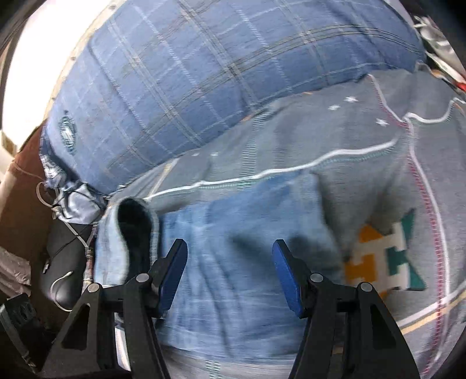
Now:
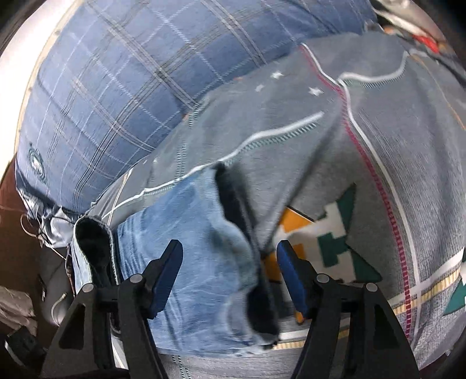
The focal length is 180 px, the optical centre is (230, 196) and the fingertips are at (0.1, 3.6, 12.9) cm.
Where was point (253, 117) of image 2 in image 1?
[331, 134]
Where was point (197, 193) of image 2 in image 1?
[294, 193]
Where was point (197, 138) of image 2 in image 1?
[268, 141]
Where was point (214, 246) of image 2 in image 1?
[296, 249]
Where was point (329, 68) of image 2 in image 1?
[391, 103]
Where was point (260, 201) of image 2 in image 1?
[341, 212]
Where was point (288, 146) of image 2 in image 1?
[365, 167]
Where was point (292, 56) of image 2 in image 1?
[361, 85]
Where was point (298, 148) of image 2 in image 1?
[373, 170]
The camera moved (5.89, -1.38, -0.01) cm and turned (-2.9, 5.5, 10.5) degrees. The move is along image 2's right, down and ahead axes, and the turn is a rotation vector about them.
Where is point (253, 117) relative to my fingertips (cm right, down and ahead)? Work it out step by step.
In image 1: (331, 134)
Lens distortion: too large to triangulate
Estimated depth ≈ 18.5 cm
Right of the camera ≈ 2.6 cm
Down from the camera ≈ -8.7 cm
Offset = (right, down, depth) − fingertips = (2.6, -8.7, 18.5) − (0.1, 3.6, 12.9) = (2.5, -12.3, 5.6) cm
If I closed now, would that point be between the fingertips? no
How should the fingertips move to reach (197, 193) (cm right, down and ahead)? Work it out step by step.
In image 1: (294, 193)
Lens distortion: small
With the camera's turn undone = (294, 193) rotated by (2.9, -5.5, -10.5) degrees = (273, 174)
Disparity in x = 273 − 197 = 76 px
Pixels from centre = 273 − 230 = 43 px
Depth = (focal length × move right − pixels from centre × move ahead) / disparity = (180 × 5.89 − 43 × (-0.01)) / 76 = (1060.2 − (-0.43)) / 76 = 1060.63 / 76 = 14.0 cm
Right of the camera = (x − centre x) × depth / focal length = (197 − 230) × 14.0 / 180 = -2.6 cm
Down from the camera = (y − centre y) × depth / focal length = (193 − 196) × 14.0 / 180 = -0.2 cm
Offset = (right, down, depth) − fingertips = (-2.6, -0.2, 14.0) − (0.1, 3.6, 12.9) = (-2.7, -3.8, 1.1) cm
If I closed now, would that point be between the fingertips? no
